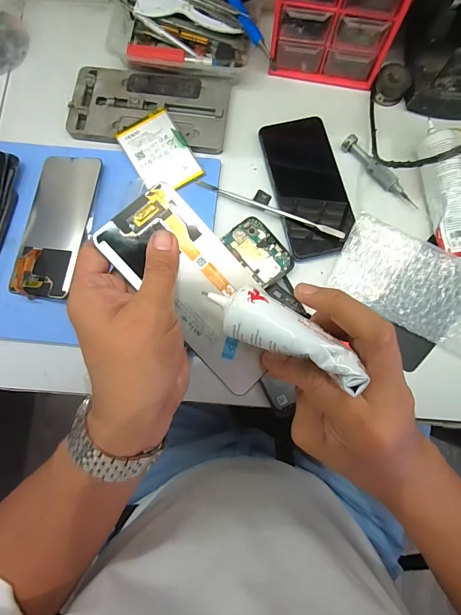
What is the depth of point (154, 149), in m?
0.378
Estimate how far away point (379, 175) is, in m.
0.372
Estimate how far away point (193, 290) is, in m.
0.256
